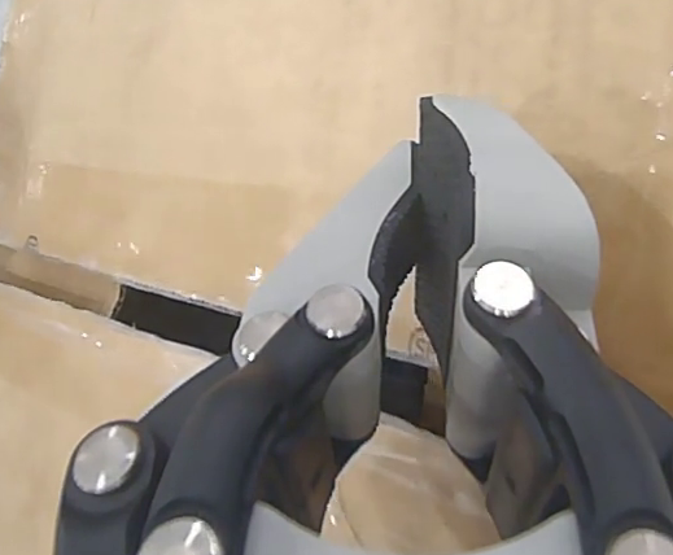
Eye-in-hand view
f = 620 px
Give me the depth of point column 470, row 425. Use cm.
9.5 cm

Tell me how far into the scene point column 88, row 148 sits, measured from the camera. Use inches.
8.8 in

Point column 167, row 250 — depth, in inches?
7.7 in

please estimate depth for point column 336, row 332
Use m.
0.084 m

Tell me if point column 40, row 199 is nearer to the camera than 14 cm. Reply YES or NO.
NO

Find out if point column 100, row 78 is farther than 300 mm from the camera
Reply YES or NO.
NO

